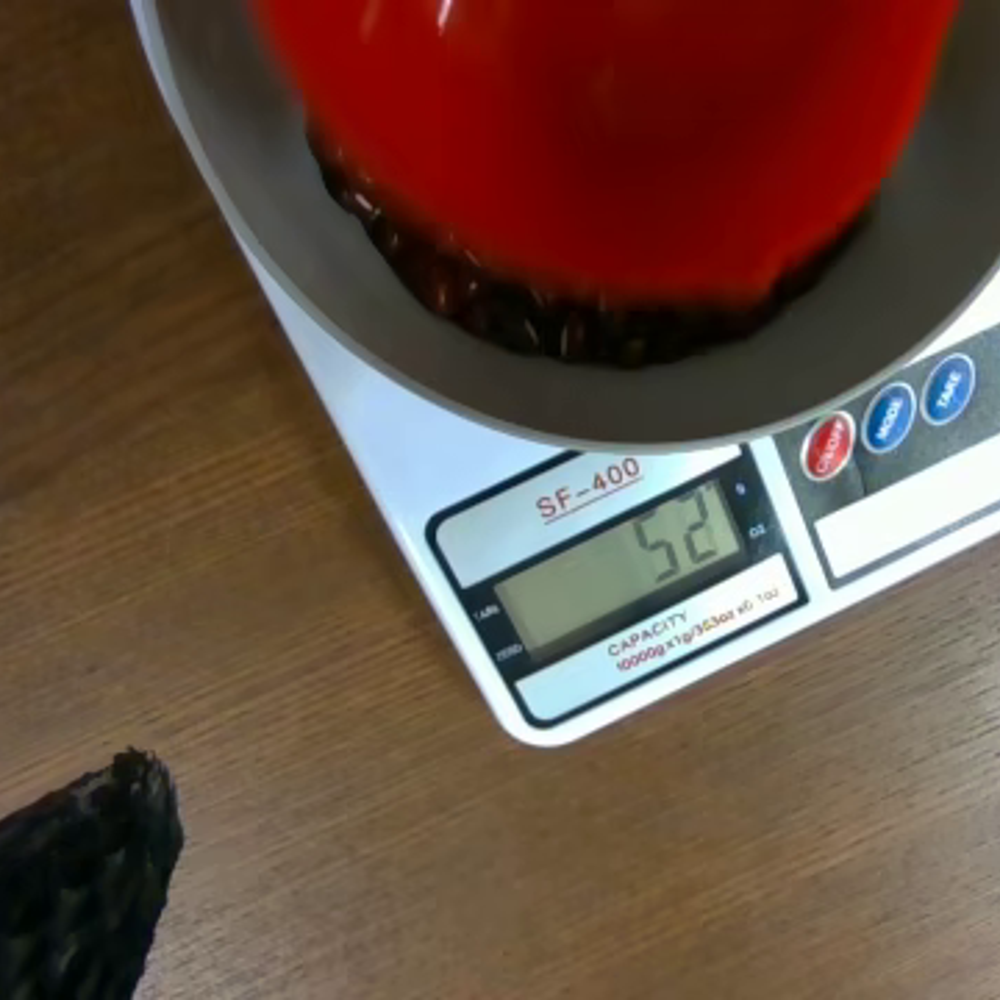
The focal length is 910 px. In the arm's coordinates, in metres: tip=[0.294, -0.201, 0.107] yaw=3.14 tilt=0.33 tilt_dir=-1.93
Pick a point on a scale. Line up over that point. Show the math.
Scale: at (618, 568)
Spot straight below the gripper: (556, 593)
Offset right in the image: about 0.013 m
Offset up in the image: about 0.005 m
Image right, in the arm's axes = (cos(yaw), sin(yaw)) = (cos(3.14), sin(3.14)) = (-1.000, 0.002)
Image up, in the arm's axes = (-sin(yaw), cos(yaw)) = (-0.002, -1.000)
Move = offset right * image right + offset up * image up = 0.013 * (-1.000, 0.002) + 0.005 * (-0.002, -1.000) = (-0.013, -0.005) m
Goal = tip + move = (0.294, -0.201) + (-0.013, -0.005) = (0.281, -0.206) m
Distance to move = sqrt((-0.013)^2 + (-0.005)^2) = 0.014 m
Lined up before the move (within 0.02 m)? 0.014 < 0.02, so yes
